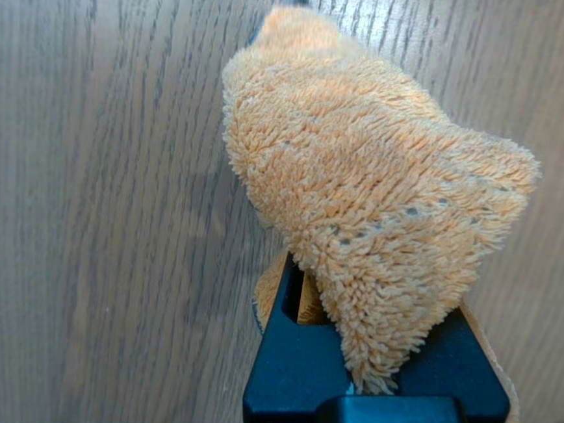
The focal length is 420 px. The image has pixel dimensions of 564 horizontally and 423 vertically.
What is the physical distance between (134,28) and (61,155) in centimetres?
9.5

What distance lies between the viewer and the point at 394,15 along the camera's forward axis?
247 mm

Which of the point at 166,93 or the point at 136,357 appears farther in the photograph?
the point at 136,357

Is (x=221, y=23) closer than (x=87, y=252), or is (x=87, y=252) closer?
(x=221, y=23)

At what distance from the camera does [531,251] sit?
0.917 feet

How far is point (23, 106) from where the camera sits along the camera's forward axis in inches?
10.94

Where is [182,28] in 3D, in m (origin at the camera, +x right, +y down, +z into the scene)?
(-0.060, -0.111, 0.258)

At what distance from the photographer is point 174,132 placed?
0.903ft

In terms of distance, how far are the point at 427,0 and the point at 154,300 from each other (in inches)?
10.57

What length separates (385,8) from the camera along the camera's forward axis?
0.246m

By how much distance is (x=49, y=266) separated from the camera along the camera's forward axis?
1.007 feet

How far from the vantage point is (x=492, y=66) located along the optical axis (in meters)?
0.250

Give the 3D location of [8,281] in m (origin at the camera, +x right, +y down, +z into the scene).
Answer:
(-0.192, 0.050, 0.312)

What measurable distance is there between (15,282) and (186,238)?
0.127 m

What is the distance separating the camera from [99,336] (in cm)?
32.0

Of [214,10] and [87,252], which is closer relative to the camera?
[214,10]

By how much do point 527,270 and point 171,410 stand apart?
0.287 metres

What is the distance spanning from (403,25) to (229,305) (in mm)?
219

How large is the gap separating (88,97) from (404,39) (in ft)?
0.656

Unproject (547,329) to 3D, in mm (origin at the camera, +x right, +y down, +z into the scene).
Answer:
(198, 88, 295)

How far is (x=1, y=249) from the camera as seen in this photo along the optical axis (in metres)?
0.306
